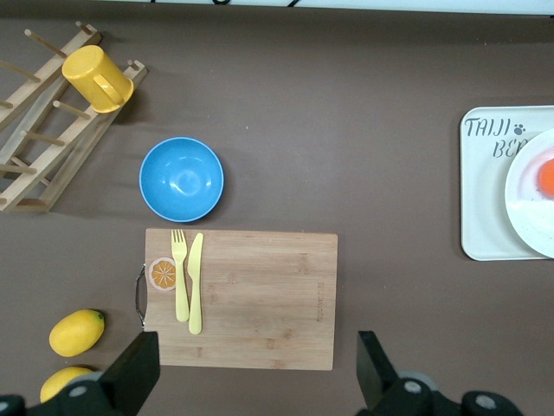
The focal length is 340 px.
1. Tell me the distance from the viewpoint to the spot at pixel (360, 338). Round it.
Approximately 14 centimetres.
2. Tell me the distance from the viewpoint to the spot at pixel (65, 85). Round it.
Approximately 57 centimetres.
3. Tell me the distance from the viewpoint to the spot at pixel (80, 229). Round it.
Approximately 59 centimetres.
